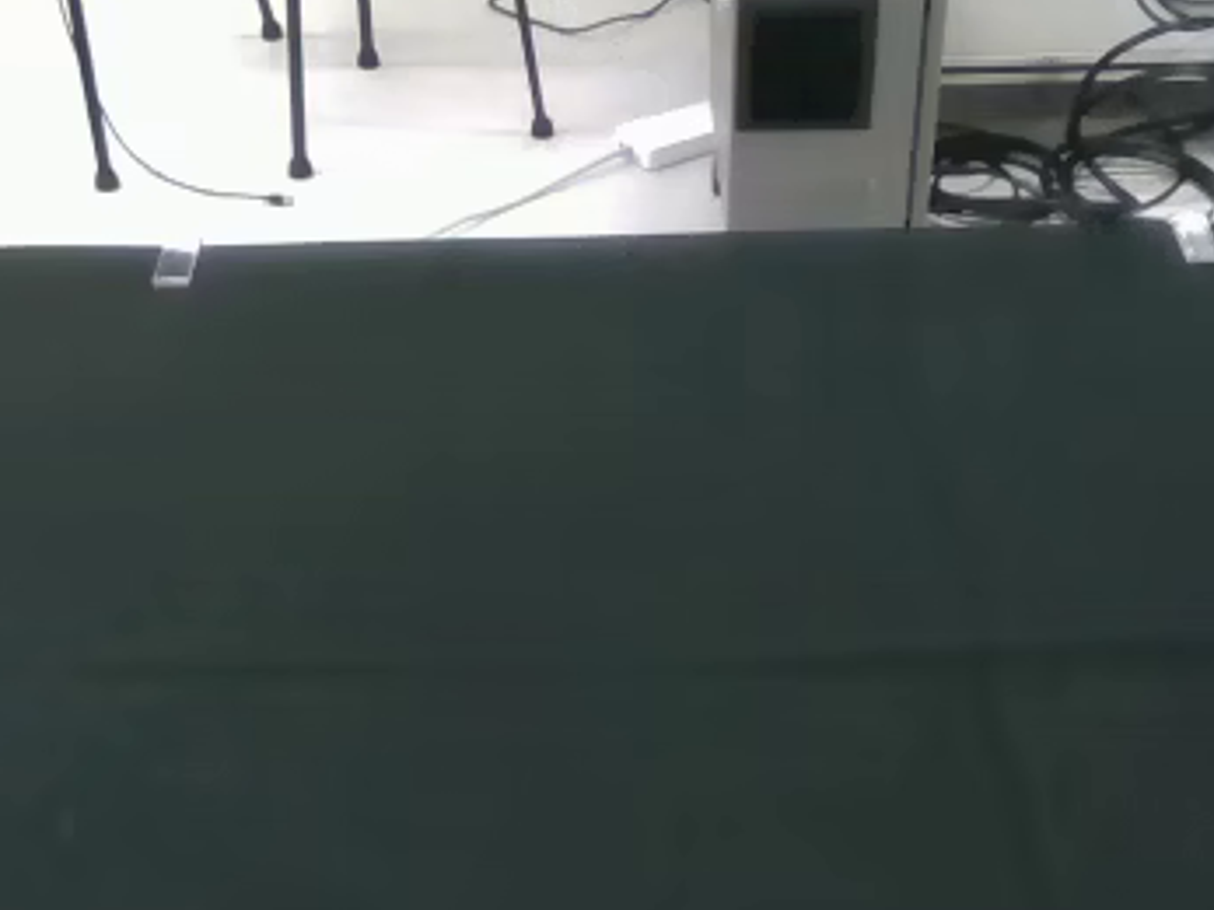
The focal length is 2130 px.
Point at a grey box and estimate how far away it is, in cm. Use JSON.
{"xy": [823, 57], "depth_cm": 229.6}
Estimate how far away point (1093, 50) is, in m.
2.661
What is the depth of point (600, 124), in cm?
284.6
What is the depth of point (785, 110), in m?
2.329
